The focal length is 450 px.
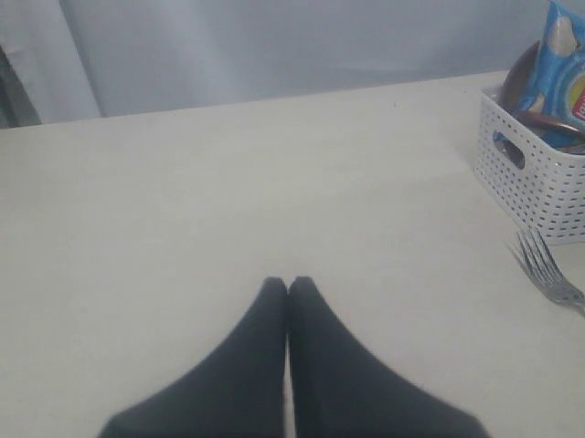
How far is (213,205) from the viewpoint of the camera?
1.502ft

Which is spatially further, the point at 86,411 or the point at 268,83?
the point at 268,83

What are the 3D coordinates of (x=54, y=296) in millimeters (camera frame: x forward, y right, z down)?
(366, -191, 79)

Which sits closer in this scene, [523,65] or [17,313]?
[17,313]

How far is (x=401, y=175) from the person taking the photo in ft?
1.589

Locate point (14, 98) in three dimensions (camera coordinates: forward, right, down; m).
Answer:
(0.720, -0.438, -0.160)

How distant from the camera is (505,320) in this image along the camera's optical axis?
1.052ft

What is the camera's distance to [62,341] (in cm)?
32.8

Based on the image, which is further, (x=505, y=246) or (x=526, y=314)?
(x=505, y=246)

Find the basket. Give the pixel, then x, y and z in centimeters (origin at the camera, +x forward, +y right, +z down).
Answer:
(538, 192), at (36.4, 19.8, -0.5)

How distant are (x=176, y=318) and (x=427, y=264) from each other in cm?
20.4

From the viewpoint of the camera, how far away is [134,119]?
641 millimetres

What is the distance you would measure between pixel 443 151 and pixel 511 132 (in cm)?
13.3

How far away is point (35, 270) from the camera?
392 millimetres

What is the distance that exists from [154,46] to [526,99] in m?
0.526

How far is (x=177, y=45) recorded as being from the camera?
0.694m

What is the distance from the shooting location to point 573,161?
325 millimetres

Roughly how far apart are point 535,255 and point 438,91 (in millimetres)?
356
